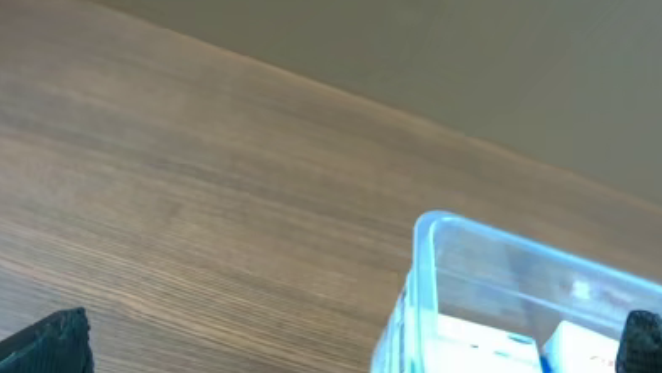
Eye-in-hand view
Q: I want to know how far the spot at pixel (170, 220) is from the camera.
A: approx. 366 mm
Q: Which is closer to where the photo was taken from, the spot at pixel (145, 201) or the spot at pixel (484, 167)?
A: the spot at pixel (145, 201)
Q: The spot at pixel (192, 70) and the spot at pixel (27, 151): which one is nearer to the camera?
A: the spot at pixel (27, 151)
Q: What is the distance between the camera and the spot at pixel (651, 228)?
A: approx. 589 mm
